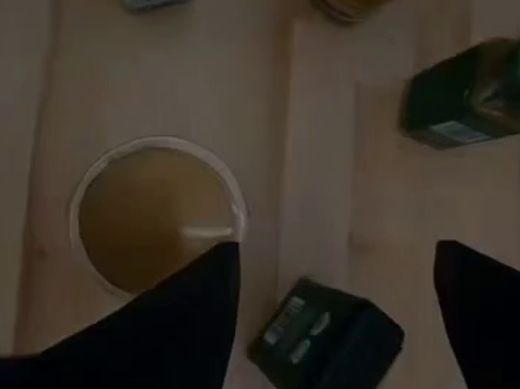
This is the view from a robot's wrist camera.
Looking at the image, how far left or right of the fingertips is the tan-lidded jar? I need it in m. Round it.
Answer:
left by 0.06 meters
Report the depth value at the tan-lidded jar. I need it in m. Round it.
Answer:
around 0.17 meters
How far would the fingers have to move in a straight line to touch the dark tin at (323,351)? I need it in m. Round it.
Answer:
around 0.12 meters
